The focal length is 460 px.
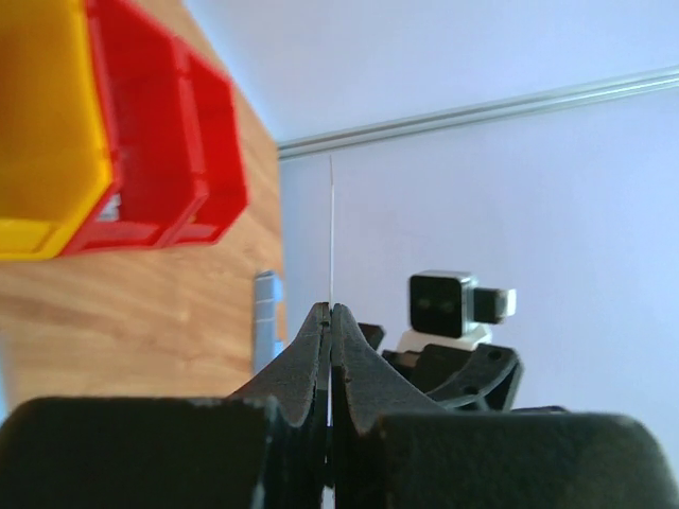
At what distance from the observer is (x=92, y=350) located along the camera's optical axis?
1.135 feet

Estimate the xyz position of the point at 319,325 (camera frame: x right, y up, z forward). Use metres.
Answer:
(-0.005, -0.019, 0.122)

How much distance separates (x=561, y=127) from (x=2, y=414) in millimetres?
949

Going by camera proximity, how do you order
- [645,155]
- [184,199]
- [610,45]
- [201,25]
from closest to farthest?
[184,199] < [201,25] < [610,45] < [645,155]

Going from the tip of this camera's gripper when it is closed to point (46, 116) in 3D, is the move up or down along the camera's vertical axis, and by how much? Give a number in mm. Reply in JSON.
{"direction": "up", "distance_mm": 100}

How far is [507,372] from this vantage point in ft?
0.775

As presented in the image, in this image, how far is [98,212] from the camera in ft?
0.929

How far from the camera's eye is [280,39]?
70.0cm

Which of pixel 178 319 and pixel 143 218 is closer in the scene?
pixel 143 218

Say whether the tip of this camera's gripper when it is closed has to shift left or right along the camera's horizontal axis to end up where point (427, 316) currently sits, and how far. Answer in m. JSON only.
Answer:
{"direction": "right", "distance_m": 0.062}

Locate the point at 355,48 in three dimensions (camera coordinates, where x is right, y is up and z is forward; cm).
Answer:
(2.6, 32.9, 73.3)

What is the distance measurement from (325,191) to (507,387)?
2.464ft

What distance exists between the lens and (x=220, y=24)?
662 mm

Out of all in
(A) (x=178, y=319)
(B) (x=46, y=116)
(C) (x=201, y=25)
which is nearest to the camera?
(B) (x=46, y=116)

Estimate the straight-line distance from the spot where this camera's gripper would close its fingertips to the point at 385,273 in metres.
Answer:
0.724

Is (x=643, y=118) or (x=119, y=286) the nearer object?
(x=119, y=286)

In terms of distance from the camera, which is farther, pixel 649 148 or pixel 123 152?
pixel 649 148

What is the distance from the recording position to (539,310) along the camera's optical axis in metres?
0.791

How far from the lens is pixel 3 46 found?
26.6 centimetres

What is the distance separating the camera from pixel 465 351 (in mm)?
269

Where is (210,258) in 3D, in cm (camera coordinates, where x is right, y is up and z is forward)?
(-16.1, -0.5, 56.9)

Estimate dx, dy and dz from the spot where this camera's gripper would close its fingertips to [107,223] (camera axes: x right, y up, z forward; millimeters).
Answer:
(-160, 41, 170)

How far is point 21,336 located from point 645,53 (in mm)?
1001

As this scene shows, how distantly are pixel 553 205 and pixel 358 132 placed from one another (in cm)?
40.5

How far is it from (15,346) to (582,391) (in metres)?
0.770

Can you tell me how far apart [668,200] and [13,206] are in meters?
0.944

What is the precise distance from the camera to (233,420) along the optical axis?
0.032 meters
